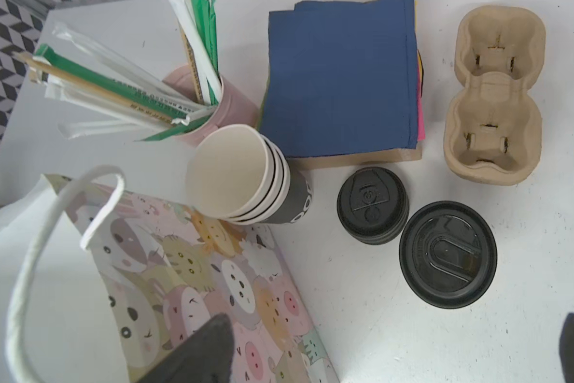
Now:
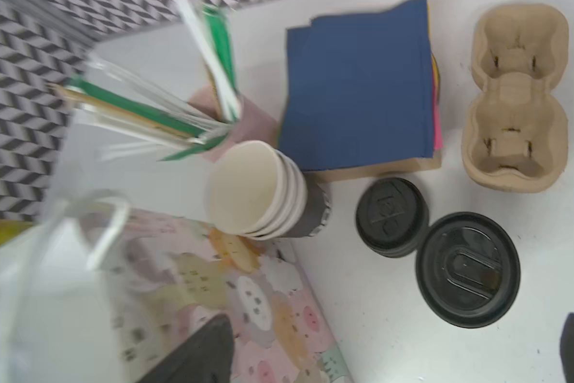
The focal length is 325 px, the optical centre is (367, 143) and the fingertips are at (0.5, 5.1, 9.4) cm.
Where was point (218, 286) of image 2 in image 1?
[204, 268]
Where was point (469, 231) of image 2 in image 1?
[451, 218]
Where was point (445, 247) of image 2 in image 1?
[428, 233]
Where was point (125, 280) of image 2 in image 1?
[115, 260]
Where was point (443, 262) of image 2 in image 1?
[426, 248]
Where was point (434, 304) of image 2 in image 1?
[416, 286]
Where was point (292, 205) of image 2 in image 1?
[277, 191]
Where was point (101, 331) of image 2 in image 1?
[97, 307]
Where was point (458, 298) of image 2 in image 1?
[439, 281]
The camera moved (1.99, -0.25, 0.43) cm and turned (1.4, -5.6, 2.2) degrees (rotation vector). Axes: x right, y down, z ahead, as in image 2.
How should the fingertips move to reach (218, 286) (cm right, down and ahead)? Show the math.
Same point in image 1: (204, 268)
Lens distortion: small
With the camera's turn undone = (204, 268) rotated by (-1.4, 5.6, -2.2) degrees = (245, 277)
Parallax in x = 245 - 218 = 27 px
Pixels from centre = 245 - 367 = -122 px
Depth = (focal length * move right - pixels from centre * move ahead) / parallax = (325 * 1.99 - (-122) * 0.43) / 27 = (646.75 - (-52.46)) / 27 = 699.21 / 27 = 25.9 cm
Right of the camera: about -11.9 cm
Down from the camera: about 10.6 cm
From the fingertips = (right, down, depth) - fingertips = (-11.9, 10.6, 25.9) - (0.5, 5.1, 9.4) = (-12.4, 5.5, 16.5) cm
Would closing now pinch that exact spot? no
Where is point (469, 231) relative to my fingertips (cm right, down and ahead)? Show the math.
Same point in image 1: (451, 218)
Lens distortion: small
With the camera's turn undone = (451, 218) rotated by (-1.4, 5.6, -2.2) degrees = (490, 225)
Parallax in x = 490 - 469 = 21 px
Pixels from centre = 490 - 367 = 123 px
Depth = (focal length * move right - pixels from centre * move ahead) / parallax = (325 * 1.99 - 123 * 0.43) / 21 = (646.75 - 52.89) / 21 = 593.86 / 21 = 28.3 cm
Right of the camera: about 8.9 cm
Down from the camera: about 7.1 cm
From the fingertips = (right, down, depth) - fingertips = (8.9, 7.1, 28.3) - (0.5, 5.1, 9.4) = (8.4, 2.0, 18.9) cm
Would closing now pinch that exact spot? no
